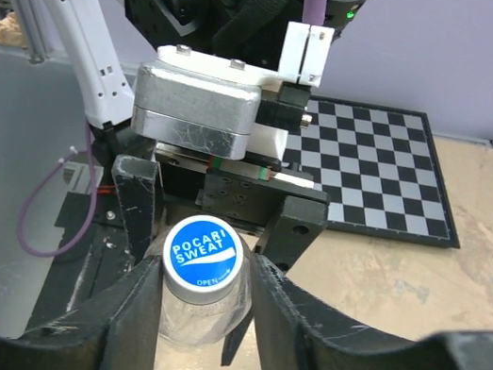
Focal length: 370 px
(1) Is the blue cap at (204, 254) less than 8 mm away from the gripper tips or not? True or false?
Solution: False.
